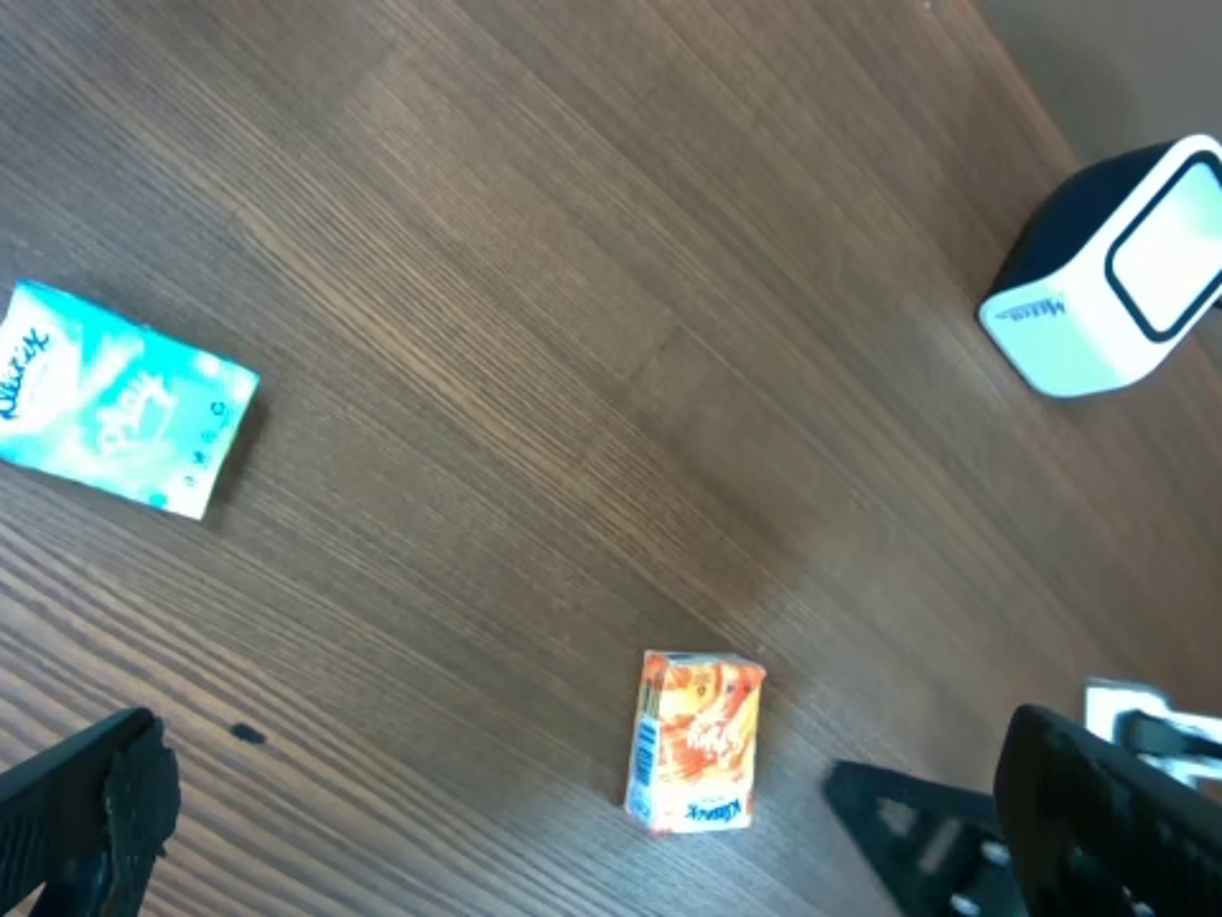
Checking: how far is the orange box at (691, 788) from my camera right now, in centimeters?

~35.3 centimeters.

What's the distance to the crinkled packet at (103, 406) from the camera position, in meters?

~0.251 meters.

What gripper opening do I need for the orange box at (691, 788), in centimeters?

~5.3 centimeters.

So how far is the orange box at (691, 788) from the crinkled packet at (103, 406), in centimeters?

~26.8 centimeters.

